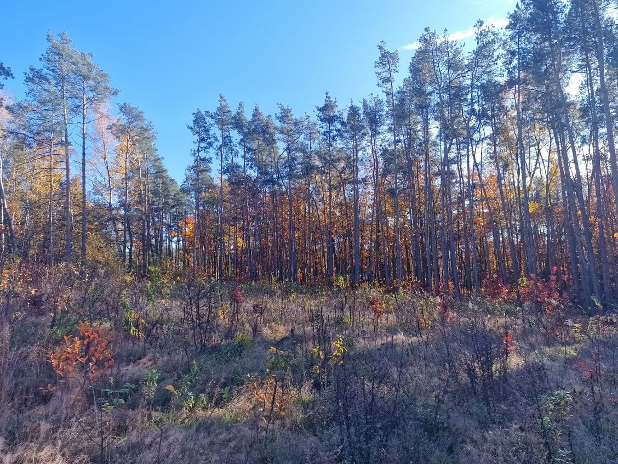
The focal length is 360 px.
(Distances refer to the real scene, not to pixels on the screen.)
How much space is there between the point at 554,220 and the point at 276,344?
28.6 metres

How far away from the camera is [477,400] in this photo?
14.9 ft

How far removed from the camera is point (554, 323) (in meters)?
8.59

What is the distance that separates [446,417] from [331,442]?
1524 mm

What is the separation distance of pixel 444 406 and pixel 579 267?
1768cm

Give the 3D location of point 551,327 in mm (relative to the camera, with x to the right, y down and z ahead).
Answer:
(5703, 2232, 8303)

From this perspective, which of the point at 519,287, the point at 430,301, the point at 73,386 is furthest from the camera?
the point at 519,287

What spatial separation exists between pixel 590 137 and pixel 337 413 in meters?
22.4

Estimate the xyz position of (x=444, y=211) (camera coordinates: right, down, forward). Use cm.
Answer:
(765, -114, 2012)

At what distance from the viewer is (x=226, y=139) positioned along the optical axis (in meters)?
26.2

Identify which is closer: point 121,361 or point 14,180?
point 121,361

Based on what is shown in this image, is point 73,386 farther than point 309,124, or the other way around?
point 309,124

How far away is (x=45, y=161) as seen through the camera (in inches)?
921

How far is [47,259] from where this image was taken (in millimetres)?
13713

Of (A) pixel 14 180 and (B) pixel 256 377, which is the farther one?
(A) pixel 14 180

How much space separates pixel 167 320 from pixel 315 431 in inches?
187

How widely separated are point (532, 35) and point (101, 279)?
18203 millimetres

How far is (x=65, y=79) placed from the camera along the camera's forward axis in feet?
61.0

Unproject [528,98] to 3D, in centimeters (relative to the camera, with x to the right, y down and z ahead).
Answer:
(1002, -607, 1612)

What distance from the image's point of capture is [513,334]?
26.4 ft

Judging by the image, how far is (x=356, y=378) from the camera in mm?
5115

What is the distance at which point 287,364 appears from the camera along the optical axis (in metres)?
5.21

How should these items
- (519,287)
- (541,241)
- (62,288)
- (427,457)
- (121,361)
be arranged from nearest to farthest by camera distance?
(427,457), (121,361), (62,288), (519,287), (541,241)
